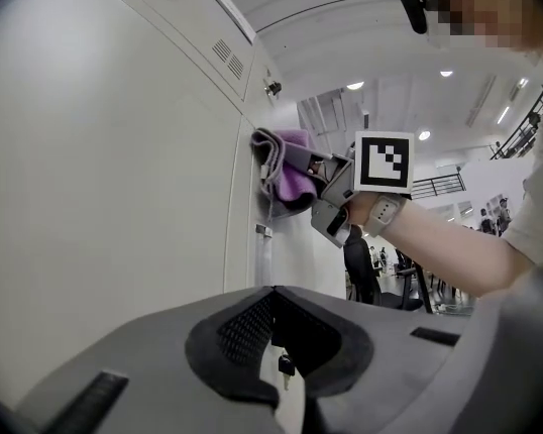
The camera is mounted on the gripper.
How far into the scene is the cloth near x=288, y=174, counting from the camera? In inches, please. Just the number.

8.4

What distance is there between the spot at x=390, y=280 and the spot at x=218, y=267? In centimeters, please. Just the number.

518.2

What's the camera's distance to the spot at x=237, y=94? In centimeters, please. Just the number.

18.4

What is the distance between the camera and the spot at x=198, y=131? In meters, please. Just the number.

0.121

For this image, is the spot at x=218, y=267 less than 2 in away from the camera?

No.

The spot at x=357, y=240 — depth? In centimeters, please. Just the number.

107.5

